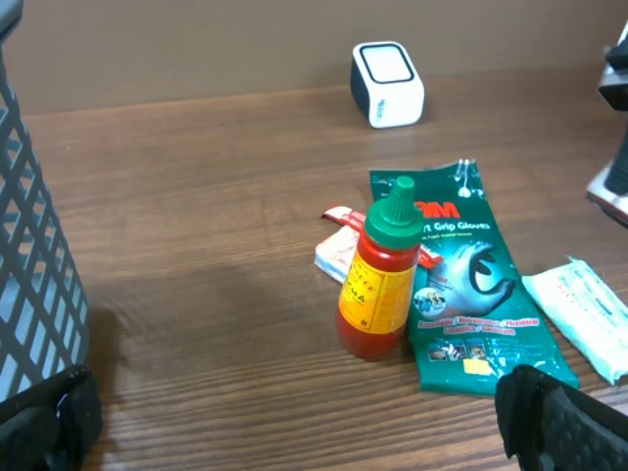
Operator: If this image were shown on a transparent display and viewed from its back, is the green lid to the right or left of the packet seen at <605, 329>?
Robot: right
Operator: Pushing the sauce bottle seen at <374, 300> in a straight line until it touches the packet seen at <605, 329>: which way does the sauce bottle seen at <374, 300> travel in the camera's view, left or right?
Robot: right
Operator: Nudging the green lid sideways with fingers on its right side in the camera's view: away from the gripper or toward the gripper?
Robot: toward the gripper
